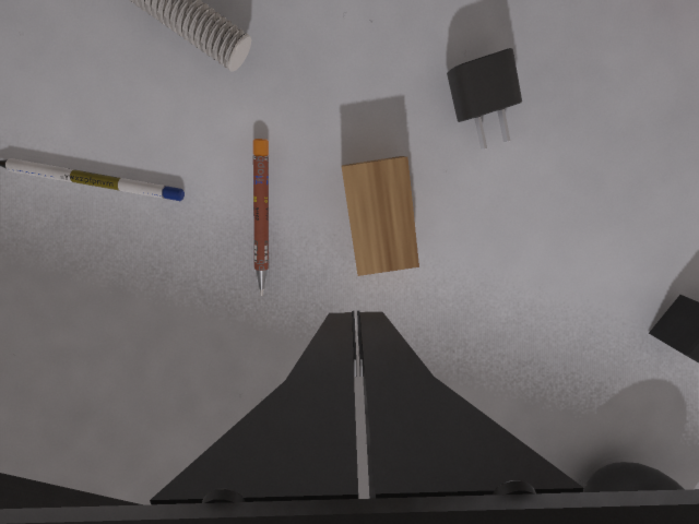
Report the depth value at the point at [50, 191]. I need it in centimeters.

Estimated at 23.3 cm.

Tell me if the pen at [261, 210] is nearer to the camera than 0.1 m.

no

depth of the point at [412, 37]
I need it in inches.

Around 8.4 in.

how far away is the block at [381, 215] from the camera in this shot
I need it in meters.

Estimated at 0.214 m.

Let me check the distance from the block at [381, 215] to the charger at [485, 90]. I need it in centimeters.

roughly 8.1 cm

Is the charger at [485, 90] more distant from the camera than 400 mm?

no

